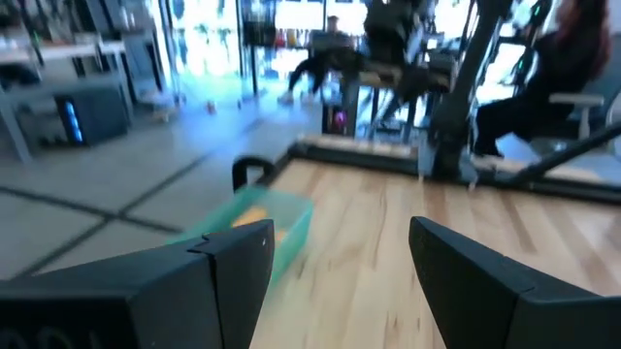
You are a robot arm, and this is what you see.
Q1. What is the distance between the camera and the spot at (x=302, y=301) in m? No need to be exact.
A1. 0.4 meters

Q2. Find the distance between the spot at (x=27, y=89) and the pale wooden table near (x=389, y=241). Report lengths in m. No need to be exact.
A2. 3.3 meters

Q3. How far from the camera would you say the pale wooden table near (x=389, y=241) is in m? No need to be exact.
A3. 0.5 meters

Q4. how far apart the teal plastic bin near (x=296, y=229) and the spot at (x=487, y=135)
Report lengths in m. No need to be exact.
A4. 2.2 meters

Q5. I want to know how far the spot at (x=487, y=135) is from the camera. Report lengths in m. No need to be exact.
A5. 2.2 meters

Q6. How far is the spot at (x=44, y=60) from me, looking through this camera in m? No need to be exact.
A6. 2.8 meters

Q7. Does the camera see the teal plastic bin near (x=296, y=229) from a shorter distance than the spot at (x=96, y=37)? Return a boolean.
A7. True

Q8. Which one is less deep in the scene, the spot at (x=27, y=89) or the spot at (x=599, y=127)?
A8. The spot at (x=599, y=127)

